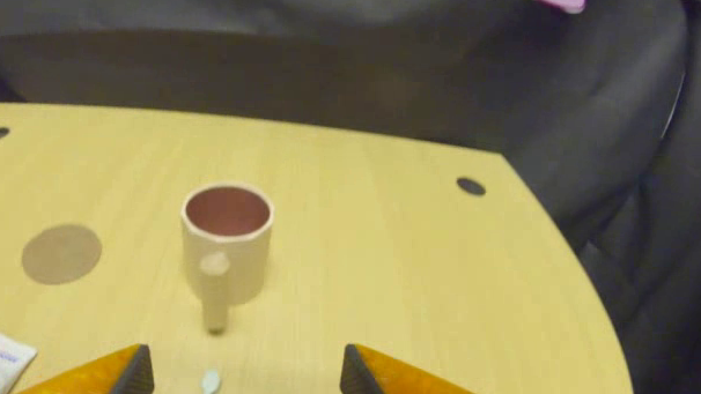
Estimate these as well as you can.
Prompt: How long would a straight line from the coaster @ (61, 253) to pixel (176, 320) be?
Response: approx 16.2 centimetres

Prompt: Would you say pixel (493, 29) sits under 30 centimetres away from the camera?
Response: no

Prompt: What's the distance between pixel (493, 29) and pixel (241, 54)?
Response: Roughly 43.3 centimetres in a straight line.

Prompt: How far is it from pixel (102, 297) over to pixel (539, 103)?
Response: Around 77.5 centimetres.

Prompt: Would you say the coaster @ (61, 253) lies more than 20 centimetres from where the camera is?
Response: yes

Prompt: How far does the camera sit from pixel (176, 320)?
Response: Looks like 29.4 centimetres.

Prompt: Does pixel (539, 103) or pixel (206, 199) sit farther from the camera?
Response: Pixel (539, 103) is the more distant one.

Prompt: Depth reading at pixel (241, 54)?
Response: About 55.5 centimetres.

